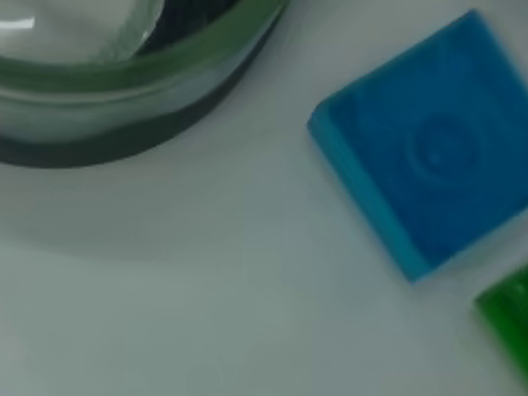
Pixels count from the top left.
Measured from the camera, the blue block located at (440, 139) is 0.210 m away.
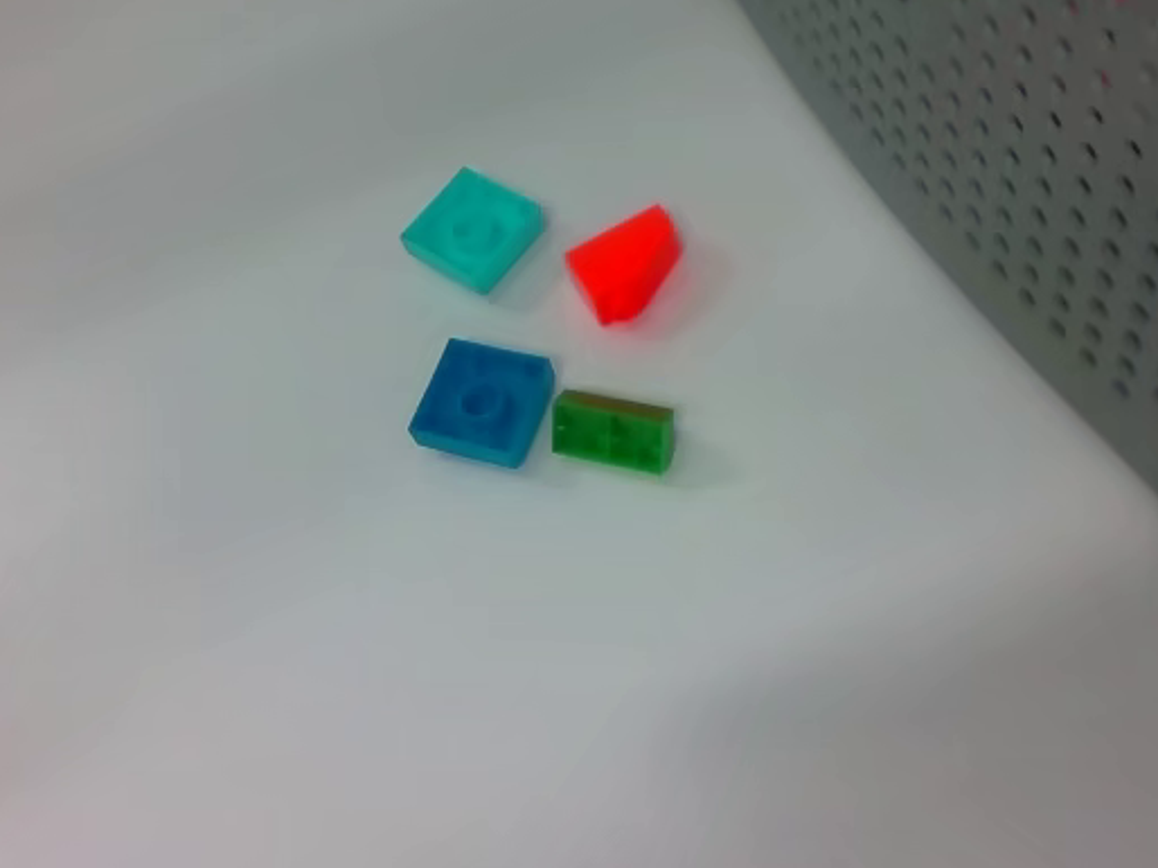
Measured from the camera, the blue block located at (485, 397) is 0.378 m away.
